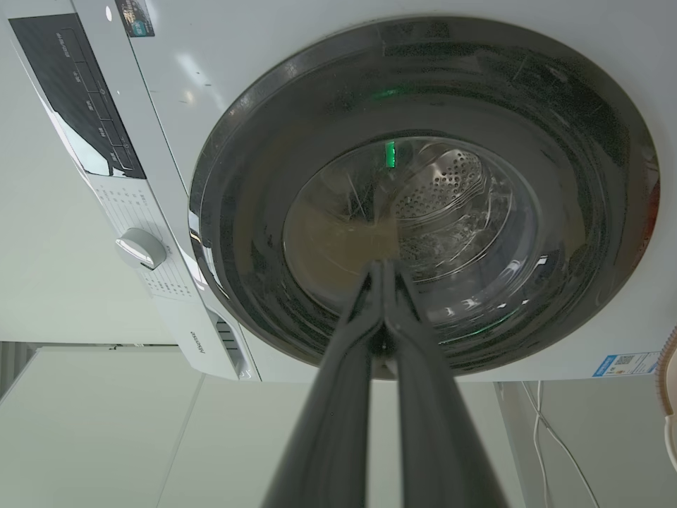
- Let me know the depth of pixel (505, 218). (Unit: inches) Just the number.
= 15.0
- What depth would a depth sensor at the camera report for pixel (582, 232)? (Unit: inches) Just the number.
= 13.3
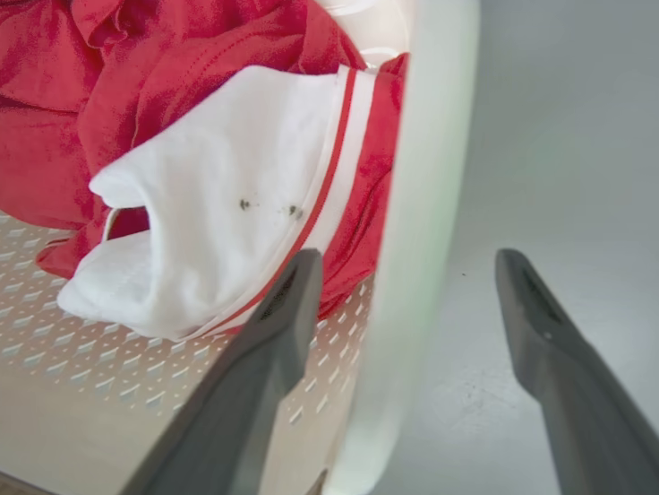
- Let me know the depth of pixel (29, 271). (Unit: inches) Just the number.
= 10.2
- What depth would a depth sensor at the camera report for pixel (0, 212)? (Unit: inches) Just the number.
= 11.0
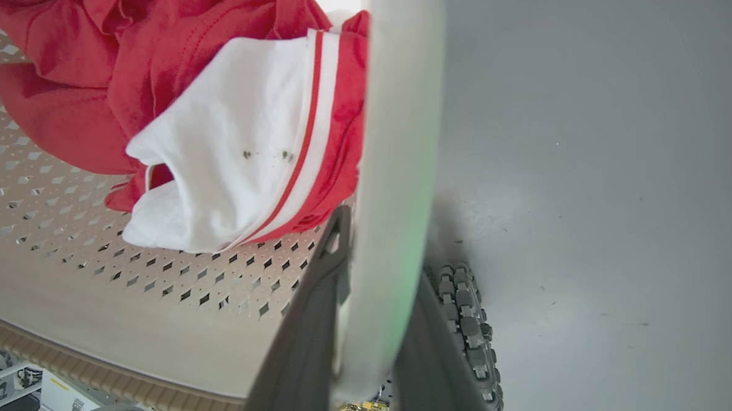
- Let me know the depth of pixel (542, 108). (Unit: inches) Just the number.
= 14.9
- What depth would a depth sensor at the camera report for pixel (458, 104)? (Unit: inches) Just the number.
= 15.7
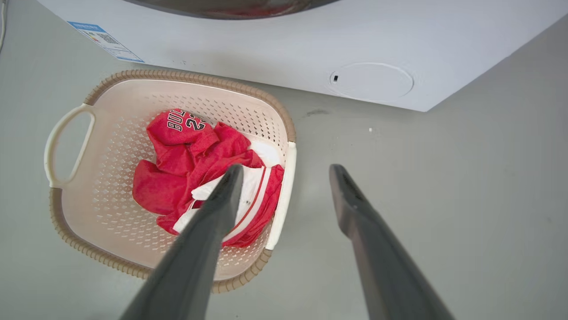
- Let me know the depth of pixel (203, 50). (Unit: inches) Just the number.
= 13.8
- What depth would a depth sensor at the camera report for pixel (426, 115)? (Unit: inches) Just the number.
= 15.4
